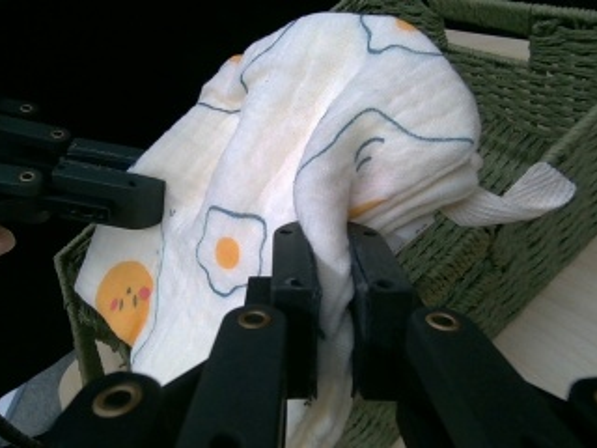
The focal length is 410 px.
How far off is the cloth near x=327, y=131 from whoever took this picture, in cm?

around 10.3 cm

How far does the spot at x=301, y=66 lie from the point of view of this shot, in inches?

around 4.8 in

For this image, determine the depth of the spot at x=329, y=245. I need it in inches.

around 3.6 in

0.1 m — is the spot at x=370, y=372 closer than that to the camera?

yes

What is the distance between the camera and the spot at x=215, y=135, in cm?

around 16.3 cm

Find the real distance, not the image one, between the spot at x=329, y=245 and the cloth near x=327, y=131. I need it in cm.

around 3.0 cm

